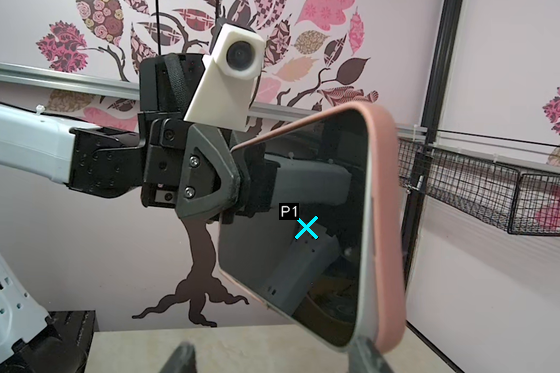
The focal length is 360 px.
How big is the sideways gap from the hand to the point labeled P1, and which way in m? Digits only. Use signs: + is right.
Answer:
+0.011
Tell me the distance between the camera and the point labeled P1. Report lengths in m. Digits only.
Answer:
0.134
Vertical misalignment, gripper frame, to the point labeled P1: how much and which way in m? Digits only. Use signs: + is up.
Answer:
+0.007
